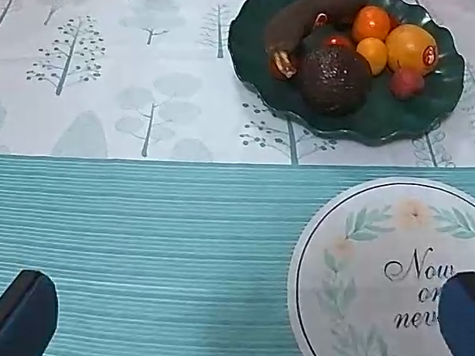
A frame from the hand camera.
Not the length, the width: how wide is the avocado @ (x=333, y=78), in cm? 6.5 centimetres
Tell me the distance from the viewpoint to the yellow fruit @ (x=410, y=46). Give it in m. 0.433 metres
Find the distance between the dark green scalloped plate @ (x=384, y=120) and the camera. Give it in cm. 42.7 centimetres
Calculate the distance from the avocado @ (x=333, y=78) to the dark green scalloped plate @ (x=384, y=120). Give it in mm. 75 millimetres
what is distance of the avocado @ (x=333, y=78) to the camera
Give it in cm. 39.0 centimetres
